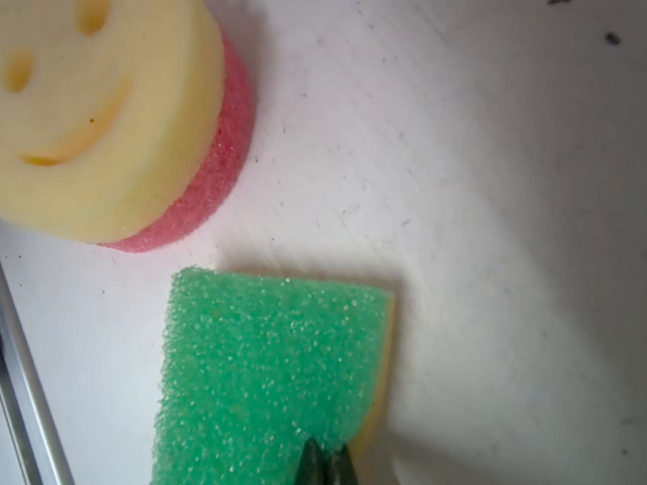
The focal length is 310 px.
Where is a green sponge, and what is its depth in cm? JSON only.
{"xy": [267, 368], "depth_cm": 9.9}
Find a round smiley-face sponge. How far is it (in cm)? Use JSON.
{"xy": [88, 121], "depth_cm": 9.7}
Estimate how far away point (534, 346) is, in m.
0.093
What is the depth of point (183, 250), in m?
0.127
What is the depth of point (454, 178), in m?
0.103
